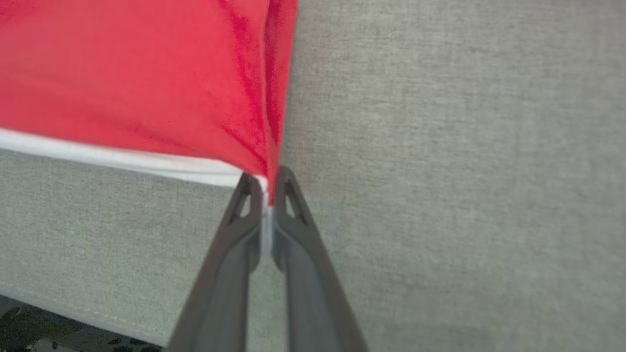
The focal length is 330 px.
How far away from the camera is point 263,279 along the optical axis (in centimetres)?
14.6

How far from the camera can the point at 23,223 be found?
16.7 centimetres

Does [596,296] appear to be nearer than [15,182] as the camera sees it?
Yes

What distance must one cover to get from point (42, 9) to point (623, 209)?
298mm

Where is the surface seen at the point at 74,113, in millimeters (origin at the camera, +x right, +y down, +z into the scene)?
(-122, -32, 149)

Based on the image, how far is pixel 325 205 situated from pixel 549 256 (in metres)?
0.090

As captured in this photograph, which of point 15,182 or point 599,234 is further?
point 15,182

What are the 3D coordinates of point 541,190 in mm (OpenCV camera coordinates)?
(92, 6, 142)

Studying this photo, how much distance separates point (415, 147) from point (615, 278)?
90 millimetres

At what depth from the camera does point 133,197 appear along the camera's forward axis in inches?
6.27

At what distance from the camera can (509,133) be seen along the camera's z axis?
0.473ft

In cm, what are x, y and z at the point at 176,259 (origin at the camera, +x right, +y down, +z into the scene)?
(-6.8, 4.1, 15.5)

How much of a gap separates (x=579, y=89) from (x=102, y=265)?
238 millimetres

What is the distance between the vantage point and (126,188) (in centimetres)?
16.0

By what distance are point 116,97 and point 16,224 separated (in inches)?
4.05

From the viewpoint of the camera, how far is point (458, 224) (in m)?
0.143

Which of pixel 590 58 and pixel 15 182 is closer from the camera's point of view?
pixel 590 58

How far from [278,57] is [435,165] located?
0.084 m

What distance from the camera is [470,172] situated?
0.473 ft

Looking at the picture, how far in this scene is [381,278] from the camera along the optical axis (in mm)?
145

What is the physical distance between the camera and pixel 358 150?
14.9 centimetres
